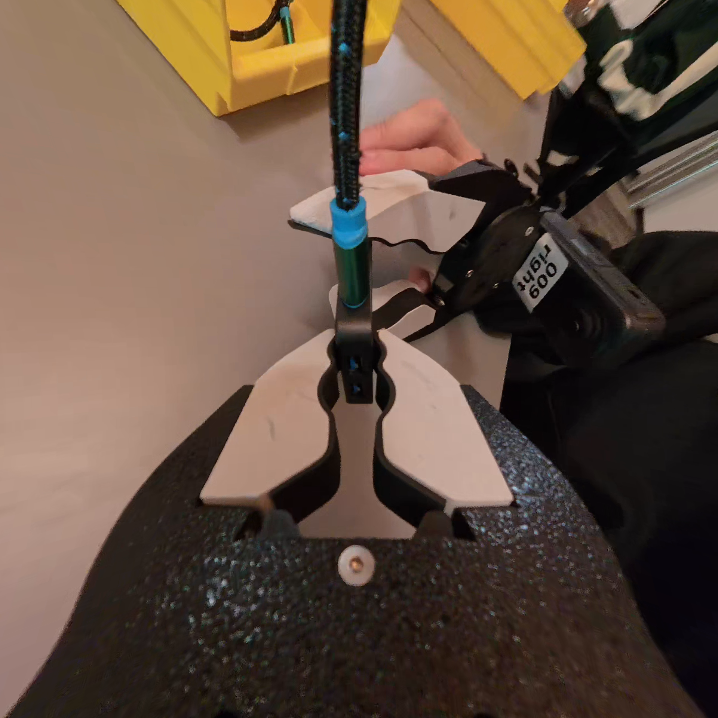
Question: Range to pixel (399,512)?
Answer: 2.9 in

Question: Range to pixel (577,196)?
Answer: 36.1 in

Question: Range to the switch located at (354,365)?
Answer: 4.7 in

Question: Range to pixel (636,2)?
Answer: 25.1 in

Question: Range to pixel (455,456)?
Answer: 2.8 in

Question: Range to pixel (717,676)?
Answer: 8.1 in

